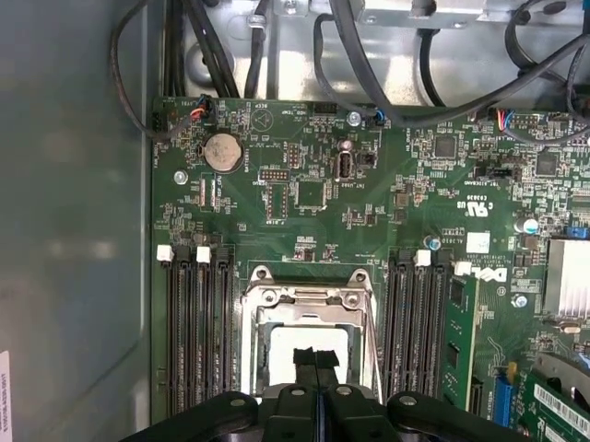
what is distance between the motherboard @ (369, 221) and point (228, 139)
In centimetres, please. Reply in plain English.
Estimated: 9.0 cm.

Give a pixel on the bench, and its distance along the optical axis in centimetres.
I'd need a view that shows the bench, and this one doesn't.

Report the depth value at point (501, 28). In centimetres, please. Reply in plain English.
Close to 21.4 cm.

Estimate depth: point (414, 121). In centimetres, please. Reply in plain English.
Close to 18.9 cm.

